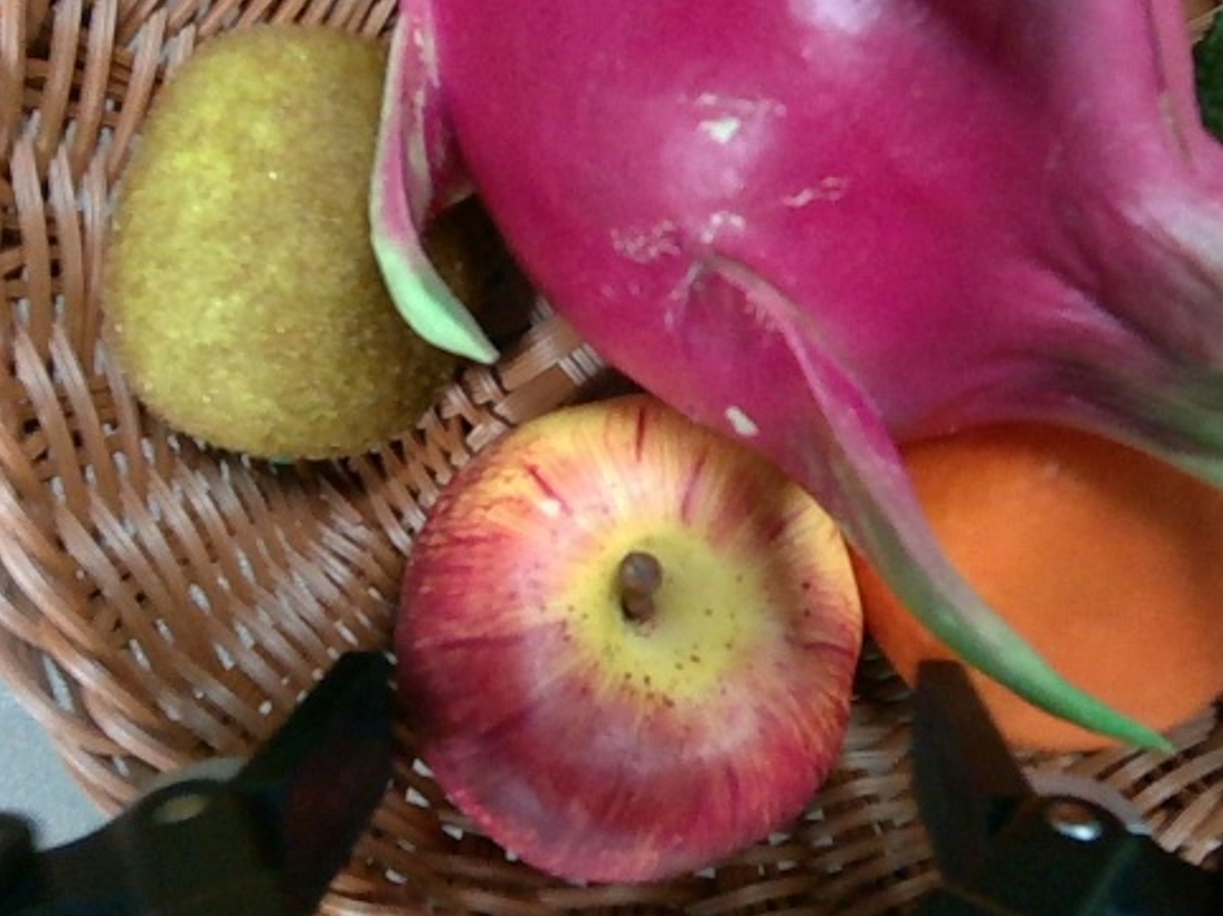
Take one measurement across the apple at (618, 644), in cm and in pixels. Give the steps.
Physical span ~ 6.7 cm
Opposite edges: (429, 519), (822, 780)
Apparent span = sqrt((822 - 429)**2 + (780 - 519)**2) = 472 px
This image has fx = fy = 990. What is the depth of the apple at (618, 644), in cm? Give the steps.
Depth = focal length * physical span / apparent span = 990 * 6.7 / 472 = 14.1 cm
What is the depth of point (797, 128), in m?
0.099
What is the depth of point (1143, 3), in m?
0.104
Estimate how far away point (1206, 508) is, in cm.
14.1
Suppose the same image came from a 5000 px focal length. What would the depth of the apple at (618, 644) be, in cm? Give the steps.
Depth = focal length * physical span / apparent span = 5000 * 6.7 / 472 = 71.0 cm
